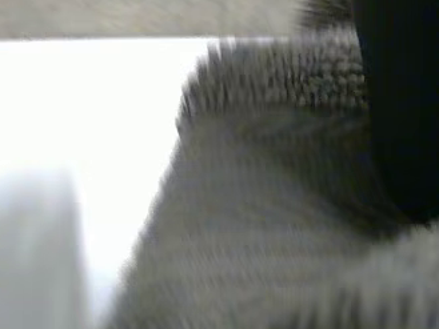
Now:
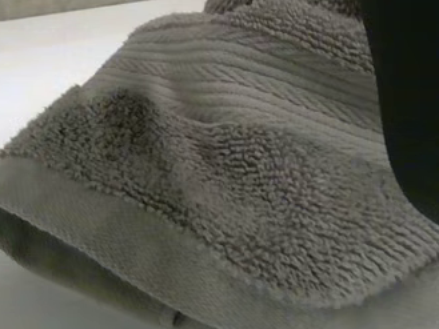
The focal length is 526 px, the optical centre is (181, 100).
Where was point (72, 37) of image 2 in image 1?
[17, 79]
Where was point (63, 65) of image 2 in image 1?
out of view
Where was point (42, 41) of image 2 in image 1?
out of view
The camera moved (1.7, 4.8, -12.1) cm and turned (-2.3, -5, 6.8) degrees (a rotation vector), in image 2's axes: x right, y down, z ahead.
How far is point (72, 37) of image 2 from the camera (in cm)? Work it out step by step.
Same point in image 1: (17, 79)
Lens distortion: small
Corrected for the turn = (17, 79) rotated by (2.3, 5, -6.8) degrees = (63, 75)
Shift in y = 75 − 37 = 38 px
Pixels from centre = 75 − 100 = -25 px
Depth = (focal length × move down − pixels from centre × move ahead) ÷ shift = (526 × 4.8 − (-25) × (-12.1)) ÷ 38 = (2524.8 − 302.5) ÷ 38 = 2222.3 ÷ 38 = 58.5 cm
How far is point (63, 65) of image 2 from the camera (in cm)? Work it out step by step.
Same point in image 1: out of view, so can't triangulate
Depth by eye ≈ 49.4 cm
